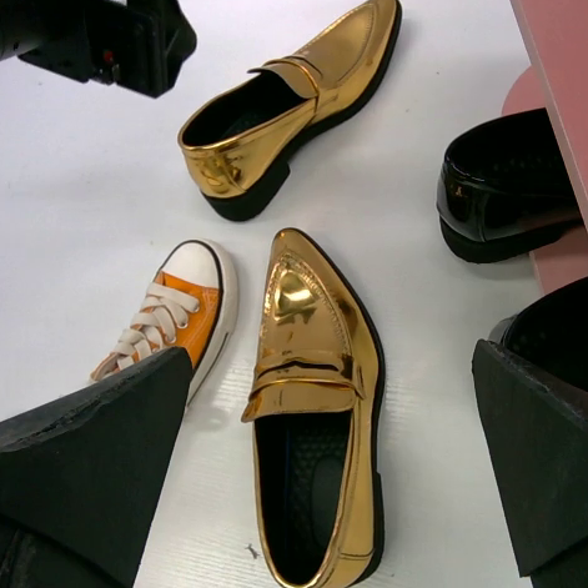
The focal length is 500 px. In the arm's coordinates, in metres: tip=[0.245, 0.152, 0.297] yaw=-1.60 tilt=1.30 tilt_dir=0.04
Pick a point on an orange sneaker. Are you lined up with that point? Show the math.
Orange sneaker: at (190, 303)
Spot straight below the gripper: (428, 449)
Offset right in the image: about -0.195 m
Offset up in the image: about 0.124 m
Image right, in the arm's axes = (cos(yaw), sin(yaw)) = (cos(-1.60), sin(-1.60)) = (-0.029, -1.000)
Image up, in the arm's axes = (-sin(yaw), cos(yaw)) = (1.000, -0.029)
Move = offset right * image right + offset up * image up = -0.195 * (-0.029, -1.000) + 0.124 * (1.000, -0.029) = (0.130, 0.191) m
New position = tip + move = (0.245, 0.152) + (0.130, 0.191) = (0.375, 0.343) m
Distance to move = sqrt(0.130^2 + 0.191^2) = 0.231 m
Lined up (within 0.02 m)? 0.231 >= 0.02, so no
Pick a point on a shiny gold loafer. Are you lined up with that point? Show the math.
Shiny gold loafer: at (312, 410)
Spot straight below the gripper: (428, 449)
Offset right in the image: about -0.068 m
Offset up in the image: about 0.019 m
Image right, in the arm's axes = (cos(yaw), sin(yaw)) = (cos(-1.60), sin(-1.60)) = (-0.029, -1.000)
Image up, in the arm's axes = (-sin(yaw), cos(yaw)) = (1.000, -0.029)
Move = offset right * image right + offset up * image up = -0.068 * (-0.029, -1.000) + 0.019 * (1.000, -0.029) = (0.021, 0.067) m
New position = tip + move = (0.245, 0.152) + (0.021, 0.067) = (0.266, 0.219) m
Distance to move = sqrt(0.021^2 + 0.067^2) = 0.070 m
Lined up (within 0.02 m)? 0.070 >= 0.02, so no
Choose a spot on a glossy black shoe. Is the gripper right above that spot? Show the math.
Glossy black shoe: at (507, 204)
Spot straight below the gripper: (428, 449)
Offset right in the image: about 0.077 m
Offset up in the image: about 0.148 m
Image right, in the arm's axes = (cos(yaw), sin(yaw)) = (cos(-1.60), sin(-1.60)) = (-0.029, -1.000)
Image up, in the arm's axes = (-sin(yaw), cos(yaw)) = (1.000, -0.029)
Move = offset right * image right + offset up * image up = 0.077 * (-0.029, -1.000) + 0.148 * (1.000, -0.029) = (0.146, -0.081) m
New position = tip + move = (0.245, 0.152) + (0.146, -0.081) = (0.391, 0.071) m
Distance to move = sqrt(0.146^2 + (-0.081)^2) = 0.167 m
Lined up (within 0.02 m)? 0.167 >= 0.02, so no
